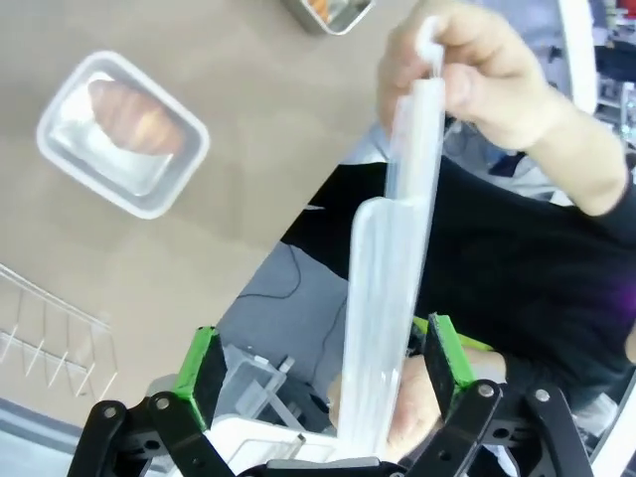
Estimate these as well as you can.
[INFO] pixel x=291, y=137 depth: 21.5 in
[INFO] pixel x=570, y=315 depth: 17.6 in
[INFO] pixel x=461, y=288 depth: 22.9 in
[INFO] pixel x=47, y=462 depth: 42.4 in
[INFO] pixel x=162, y=245 depth: 18.7 in
[INFO] pixel x=596, y=430 depth: 54.3 in
[INFO] depth reading for pixel x=40, y=437: 45.3 in
